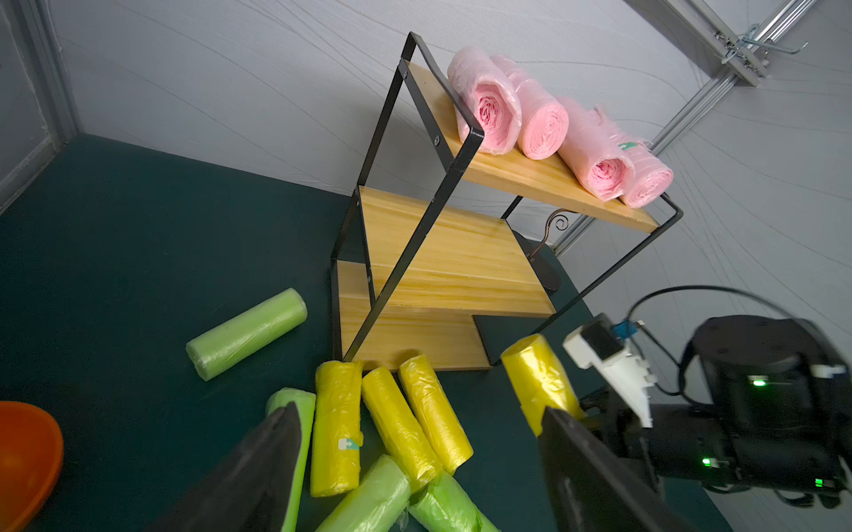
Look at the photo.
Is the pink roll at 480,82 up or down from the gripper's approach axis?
up
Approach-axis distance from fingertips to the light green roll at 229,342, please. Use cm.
21.4 centimetres
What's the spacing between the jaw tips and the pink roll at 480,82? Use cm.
21.4 centimetres
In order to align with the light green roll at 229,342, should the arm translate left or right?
left
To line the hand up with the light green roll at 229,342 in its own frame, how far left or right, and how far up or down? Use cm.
23.1 centimetres left; 15.8 centimetres down
